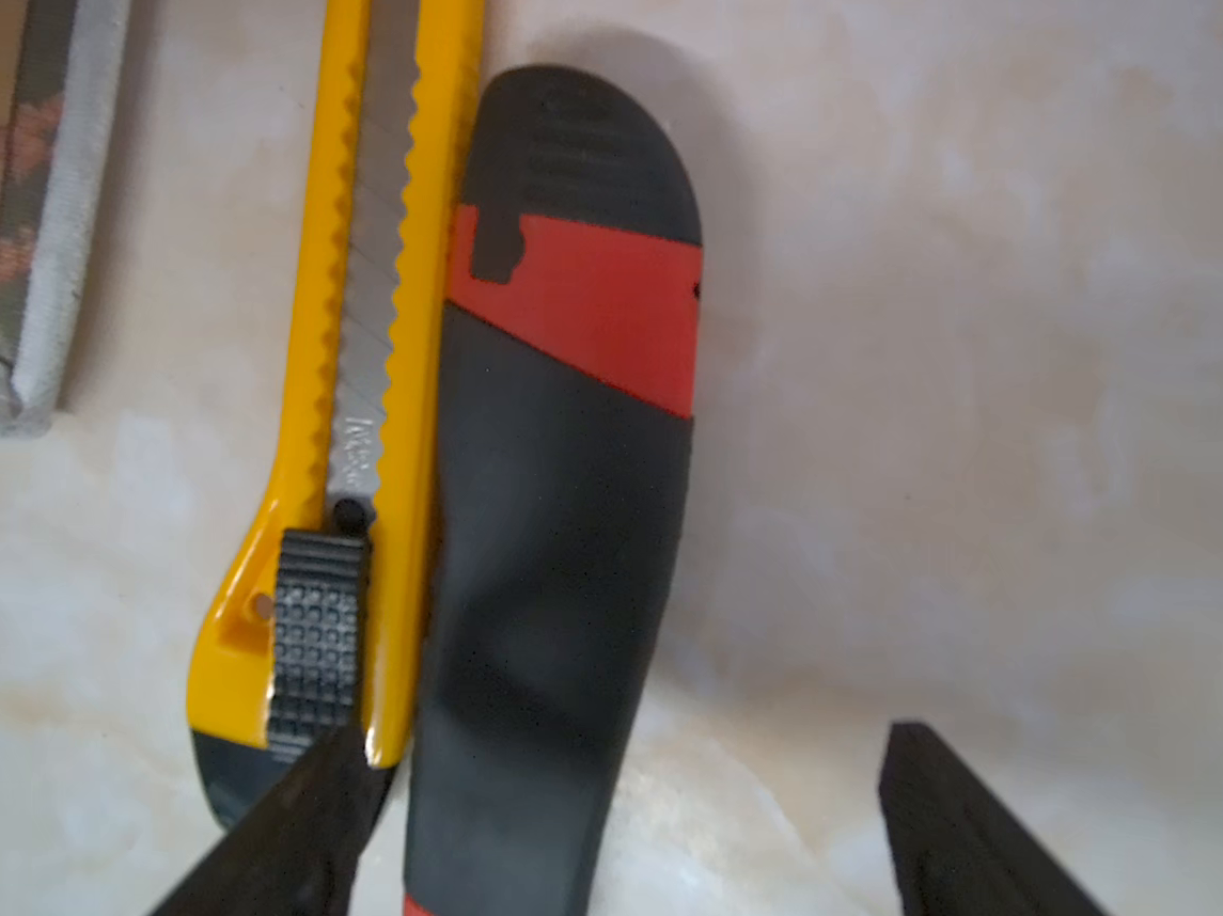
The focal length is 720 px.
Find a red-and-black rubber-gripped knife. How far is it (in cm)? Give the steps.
Position in the image: (553, 477)
Edge pixels: (438, 547), (674, 565)
Size in pixels = √((674 − 438)² + (565 − 547)²) = 237 px
Actual size ≈ 3.6 cm
Depth = focal length × actual size ÷ size in pixels = 720 × 3.6 ÷ 237 = 10.9 cm
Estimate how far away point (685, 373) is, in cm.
10.7
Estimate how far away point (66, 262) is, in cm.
12.7
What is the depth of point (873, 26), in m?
0.12
